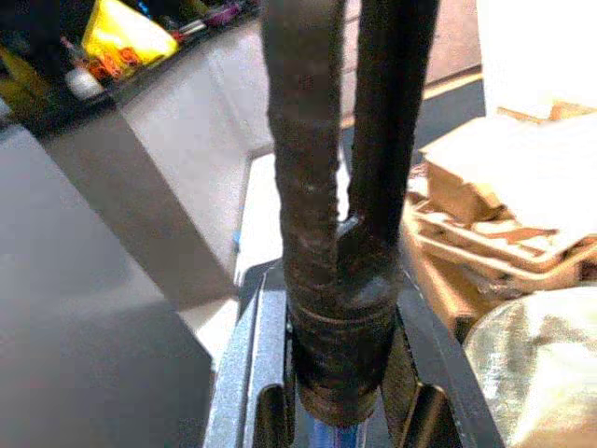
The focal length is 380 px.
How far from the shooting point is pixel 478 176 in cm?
68.7

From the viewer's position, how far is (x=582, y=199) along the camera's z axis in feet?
1.902

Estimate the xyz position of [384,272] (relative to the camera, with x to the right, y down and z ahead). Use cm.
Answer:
(1.5, 0.9, 6.7)

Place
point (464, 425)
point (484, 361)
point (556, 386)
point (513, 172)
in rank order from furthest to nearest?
point (513, 172), point (484, 361), point (556, 386), point (464, 425)

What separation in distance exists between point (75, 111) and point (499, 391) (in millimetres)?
1133

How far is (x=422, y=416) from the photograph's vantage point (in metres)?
0.067

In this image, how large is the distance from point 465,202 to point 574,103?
0.369m

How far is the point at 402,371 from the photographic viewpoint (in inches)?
2.82

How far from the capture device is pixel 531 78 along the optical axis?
962mm

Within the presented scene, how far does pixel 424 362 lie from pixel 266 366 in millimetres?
28

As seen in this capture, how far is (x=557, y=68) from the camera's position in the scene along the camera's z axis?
86.1cm

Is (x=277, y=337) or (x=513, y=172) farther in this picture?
(x=513, y=172)

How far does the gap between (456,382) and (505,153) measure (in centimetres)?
74.3

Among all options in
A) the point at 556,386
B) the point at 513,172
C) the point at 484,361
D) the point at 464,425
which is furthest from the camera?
the point at 513,172

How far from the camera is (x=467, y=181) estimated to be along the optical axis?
68.4cm

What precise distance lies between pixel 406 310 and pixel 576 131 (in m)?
0.792

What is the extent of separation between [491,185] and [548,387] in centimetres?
37.2

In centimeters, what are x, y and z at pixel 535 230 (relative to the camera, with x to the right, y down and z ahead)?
(38.1, 1.3, 60.1)

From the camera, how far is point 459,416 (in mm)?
61

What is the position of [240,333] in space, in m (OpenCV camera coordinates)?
(-0.011, 0.022, 0.075)

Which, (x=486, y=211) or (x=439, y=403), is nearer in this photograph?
(x=439, y=403)

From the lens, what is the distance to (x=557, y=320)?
1.456 feet

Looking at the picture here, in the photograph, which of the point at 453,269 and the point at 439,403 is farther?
the point at 453,269
